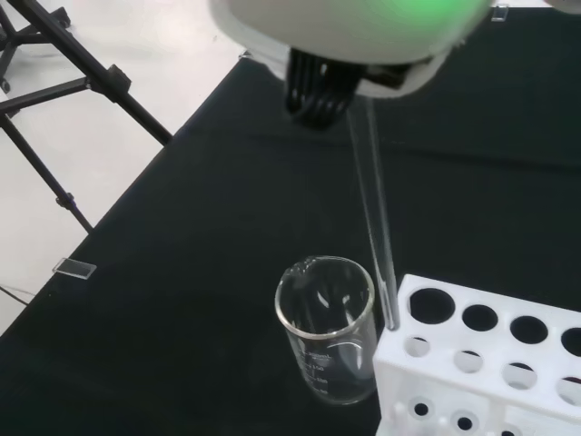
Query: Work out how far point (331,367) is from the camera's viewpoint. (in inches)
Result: 14.8 in
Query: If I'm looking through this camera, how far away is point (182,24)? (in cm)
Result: 265.9 cm
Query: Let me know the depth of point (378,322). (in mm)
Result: 463 mm
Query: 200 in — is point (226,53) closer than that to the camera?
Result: yes
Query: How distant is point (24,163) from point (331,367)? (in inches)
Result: 82.3 in
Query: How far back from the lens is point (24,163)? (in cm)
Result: 215.0 cm
